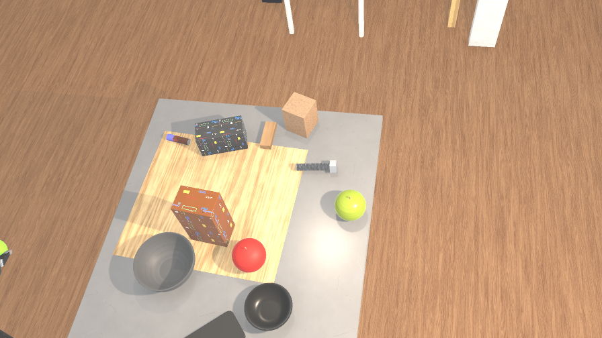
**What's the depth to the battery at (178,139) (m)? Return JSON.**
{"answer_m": 1.46}

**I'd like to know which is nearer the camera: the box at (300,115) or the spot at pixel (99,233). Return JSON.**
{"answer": "box at (300,115)"}

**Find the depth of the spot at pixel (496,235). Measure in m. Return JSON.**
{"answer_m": 2.22}

